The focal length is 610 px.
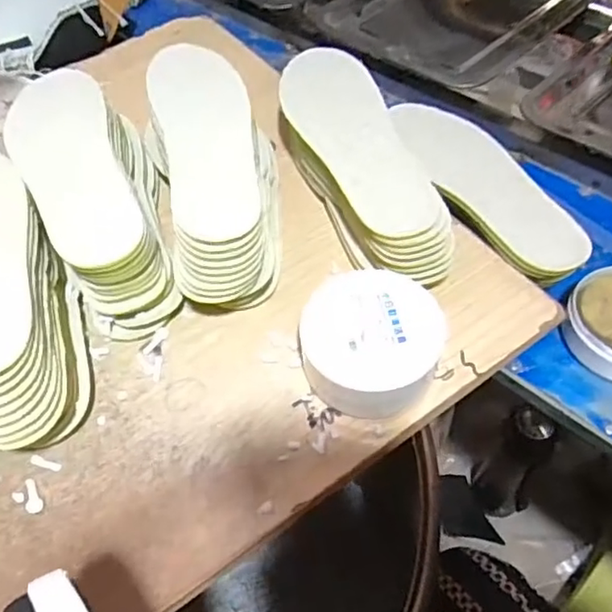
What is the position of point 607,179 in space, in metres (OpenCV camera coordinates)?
(0.318, -0.133, 0.645)

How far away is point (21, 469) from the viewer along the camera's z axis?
1.440 ft

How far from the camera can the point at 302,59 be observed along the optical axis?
617mm

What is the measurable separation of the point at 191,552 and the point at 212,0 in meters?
0.866

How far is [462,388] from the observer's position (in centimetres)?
46.4

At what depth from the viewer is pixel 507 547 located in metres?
0.982

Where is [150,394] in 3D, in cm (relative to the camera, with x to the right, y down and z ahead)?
(-12.0, 6.9, 47.3)

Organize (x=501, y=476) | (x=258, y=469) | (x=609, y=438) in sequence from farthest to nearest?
(x=501, y=476) → (x=609, y=438) → (x=258, y=469)

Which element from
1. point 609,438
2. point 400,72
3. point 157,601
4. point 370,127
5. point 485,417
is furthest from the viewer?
point 485,417

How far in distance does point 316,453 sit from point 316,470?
12mm

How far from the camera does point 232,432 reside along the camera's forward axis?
45.4 centimetres

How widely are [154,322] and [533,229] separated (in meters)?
0.337

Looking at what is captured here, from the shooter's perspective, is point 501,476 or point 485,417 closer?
point 501,476

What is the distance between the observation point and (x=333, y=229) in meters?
0.565

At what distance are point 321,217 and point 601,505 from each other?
0.746 m

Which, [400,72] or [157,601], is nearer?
[157,601]

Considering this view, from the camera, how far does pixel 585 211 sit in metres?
0.641

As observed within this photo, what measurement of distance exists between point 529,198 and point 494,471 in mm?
546

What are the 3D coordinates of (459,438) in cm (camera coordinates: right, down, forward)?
(28.6, 24.7, 114.1)

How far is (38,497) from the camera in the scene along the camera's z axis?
430 mm

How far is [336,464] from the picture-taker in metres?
0.434

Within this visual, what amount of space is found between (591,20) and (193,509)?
0.841 m

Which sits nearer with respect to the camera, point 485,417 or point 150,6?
point 150,6
